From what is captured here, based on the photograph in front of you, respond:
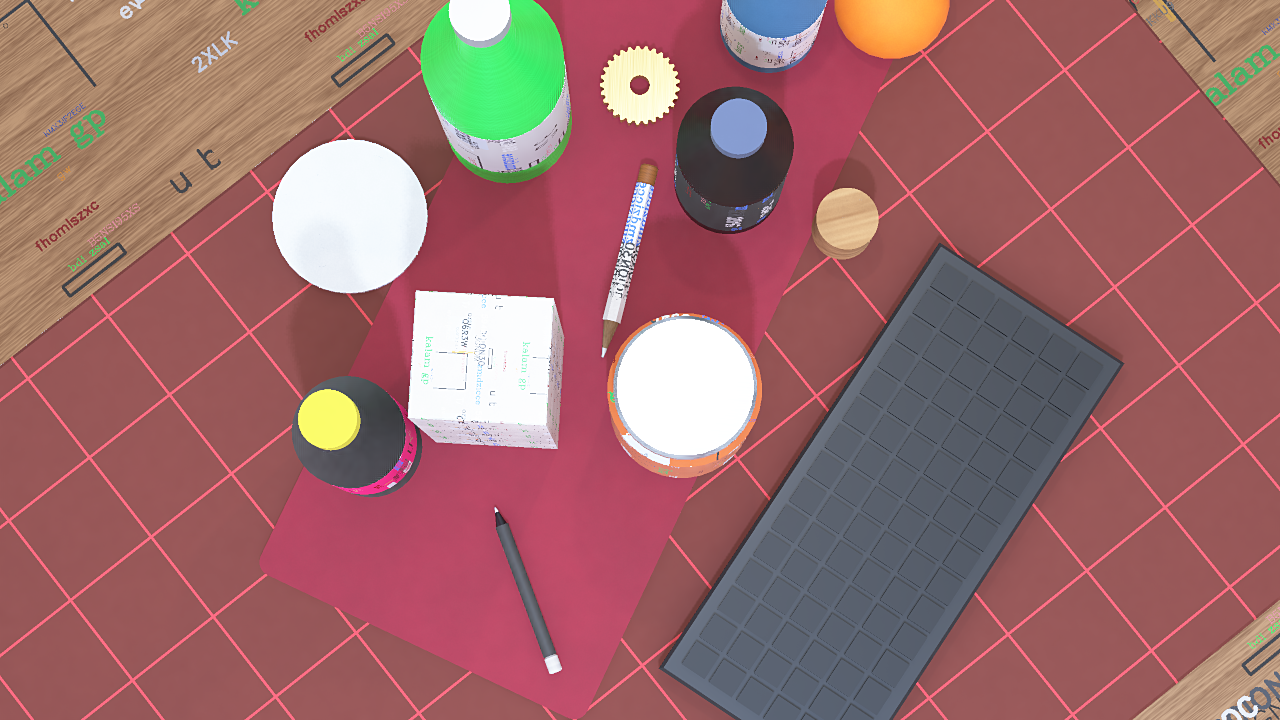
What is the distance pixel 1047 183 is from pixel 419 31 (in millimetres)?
990

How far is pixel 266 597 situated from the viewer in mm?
1629

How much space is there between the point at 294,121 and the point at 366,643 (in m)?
0.973

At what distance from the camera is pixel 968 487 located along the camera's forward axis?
1.618 m

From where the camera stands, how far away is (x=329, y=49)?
2.514 meters

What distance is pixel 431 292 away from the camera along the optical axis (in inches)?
56.65

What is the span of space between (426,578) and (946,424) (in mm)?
319

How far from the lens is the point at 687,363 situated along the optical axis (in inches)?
58.91

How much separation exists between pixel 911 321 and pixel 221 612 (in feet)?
1.447

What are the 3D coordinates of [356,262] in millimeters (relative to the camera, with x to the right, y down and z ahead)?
(-168, -58, 1642)

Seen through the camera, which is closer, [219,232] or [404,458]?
[404,458]

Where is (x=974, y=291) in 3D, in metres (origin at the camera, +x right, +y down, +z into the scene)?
(0.197, -0.040, 1.629)

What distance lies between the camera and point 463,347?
143.6 centimetres

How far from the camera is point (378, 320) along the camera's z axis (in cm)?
164.2

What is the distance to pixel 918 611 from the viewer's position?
1.611m
